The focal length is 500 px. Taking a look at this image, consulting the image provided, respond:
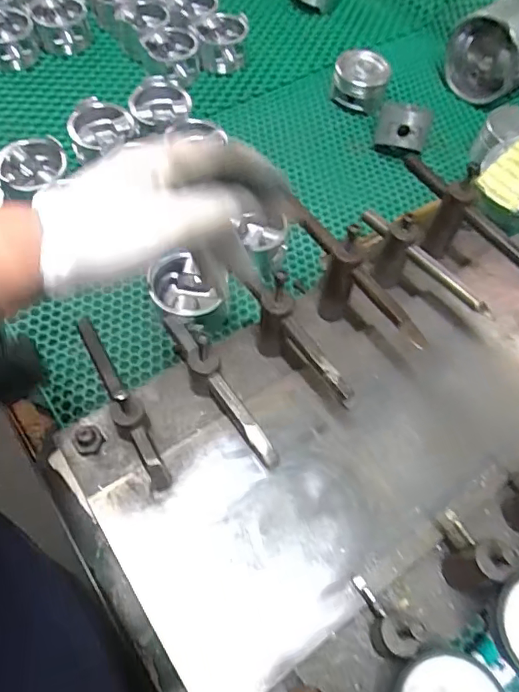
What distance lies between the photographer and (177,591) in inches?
11.84

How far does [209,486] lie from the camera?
32.8cm

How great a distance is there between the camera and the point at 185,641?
0.29m

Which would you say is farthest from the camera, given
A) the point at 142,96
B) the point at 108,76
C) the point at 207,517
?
the point at 108,76

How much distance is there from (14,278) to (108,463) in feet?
0.46

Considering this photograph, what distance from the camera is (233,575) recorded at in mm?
304

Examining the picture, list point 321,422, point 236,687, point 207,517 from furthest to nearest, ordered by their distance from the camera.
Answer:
point 321,422
point 207,517
point 236,687

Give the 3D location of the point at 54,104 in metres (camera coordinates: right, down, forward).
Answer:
(-0.288, -0.341, 0.708)

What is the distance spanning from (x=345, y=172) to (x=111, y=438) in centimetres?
52.0

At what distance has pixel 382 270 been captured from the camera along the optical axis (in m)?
0.42

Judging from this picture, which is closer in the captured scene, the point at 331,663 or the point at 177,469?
the point at 331,663

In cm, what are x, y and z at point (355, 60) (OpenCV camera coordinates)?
(13.8, -41.1, 72.2)

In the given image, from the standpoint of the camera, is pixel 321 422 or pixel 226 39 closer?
pixel 321 422

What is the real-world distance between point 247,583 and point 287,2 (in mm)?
945

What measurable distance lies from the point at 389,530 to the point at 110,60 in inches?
30.62

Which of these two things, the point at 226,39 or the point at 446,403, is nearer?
the point at 446,403

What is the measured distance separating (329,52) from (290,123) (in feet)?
0.59

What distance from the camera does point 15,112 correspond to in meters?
0.70

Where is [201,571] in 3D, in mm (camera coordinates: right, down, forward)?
(-35, 137, 305)

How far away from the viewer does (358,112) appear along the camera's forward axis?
73.0 cm

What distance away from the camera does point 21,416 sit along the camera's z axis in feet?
1.58

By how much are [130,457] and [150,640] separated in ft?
0.48

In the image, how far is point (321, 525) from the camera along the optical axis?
1.049 ft
